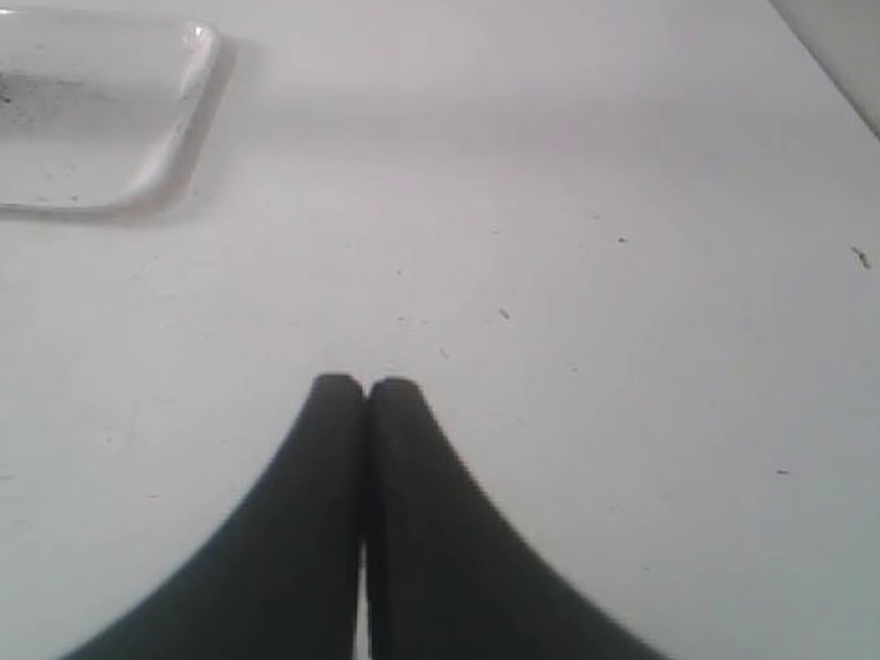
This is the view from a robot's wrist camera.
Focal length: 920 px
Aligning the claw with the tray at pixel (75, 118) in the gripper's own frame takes 14.5 centimetres to the left and 5.5 centimetres down.
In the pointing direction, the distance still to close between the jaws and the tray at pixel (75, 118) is 36.3 centimetres.
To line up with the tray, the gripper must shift left.
